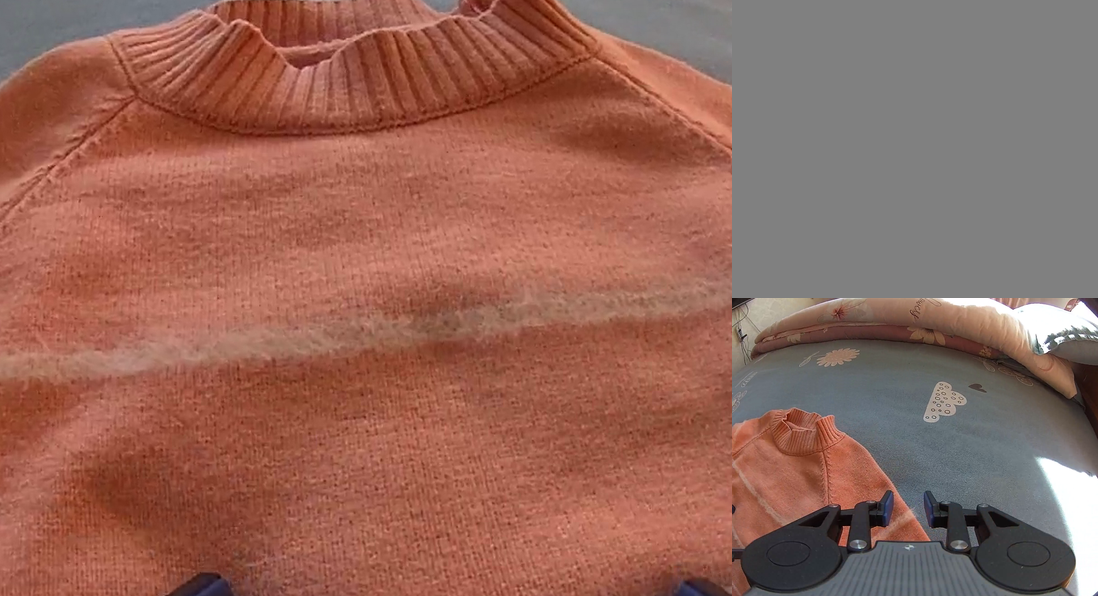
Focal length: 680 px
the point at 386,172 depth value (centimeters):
21.9
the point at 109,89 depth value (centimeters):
23.7
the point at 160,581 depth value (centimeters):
13.8
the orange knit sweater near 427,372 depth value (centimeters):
17.4
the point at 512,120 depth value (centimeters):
23.9
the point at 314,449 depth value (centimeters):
15.9
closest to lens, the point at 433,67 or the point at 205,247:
point at 205,247
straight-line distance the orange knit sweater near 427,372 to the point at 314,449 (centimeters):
3.6
